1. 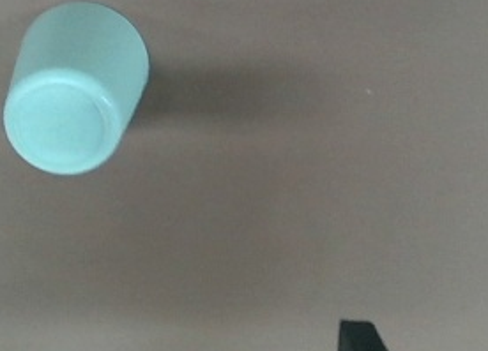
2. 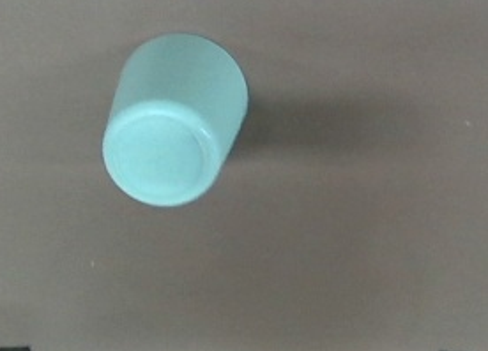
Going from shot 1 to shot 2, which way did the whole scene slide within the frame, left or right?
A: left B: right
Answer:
B: right
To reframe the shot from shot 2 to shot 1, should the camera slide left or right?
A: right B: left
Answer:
A: right
